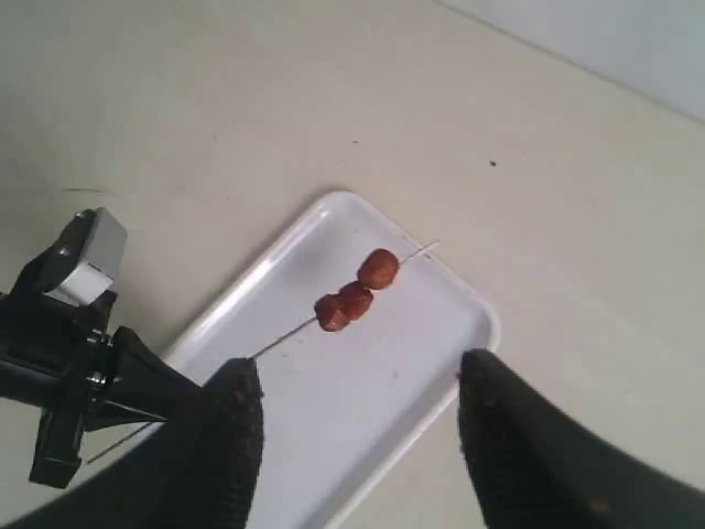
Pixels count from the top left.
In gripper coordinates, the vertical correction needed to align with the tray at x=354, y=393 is 180 mm down.
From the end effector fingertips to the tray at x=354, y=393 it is 307 mm.
